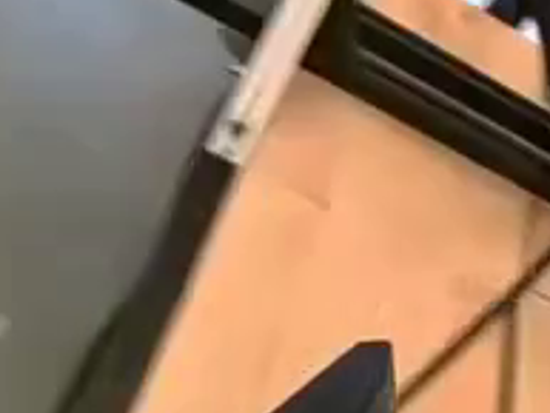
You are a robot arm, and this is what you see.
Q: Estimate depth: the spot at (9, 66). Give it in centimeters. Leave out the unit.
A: 172.3
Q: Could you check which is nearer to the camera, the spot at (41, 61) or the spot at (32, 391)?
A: spot at (32, 391)
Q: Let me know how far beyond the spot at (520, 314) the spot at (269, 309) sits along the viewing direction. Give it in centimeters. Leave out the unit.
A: 14.8
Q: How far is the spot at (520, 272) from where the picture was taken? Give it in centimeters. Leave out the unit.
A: 57.8
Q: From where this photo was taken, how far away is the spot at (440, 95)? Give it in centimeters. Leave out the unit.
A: 64.0
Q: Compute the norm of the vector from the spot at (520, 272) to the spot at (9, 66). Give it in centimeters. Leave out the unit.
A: 132.0
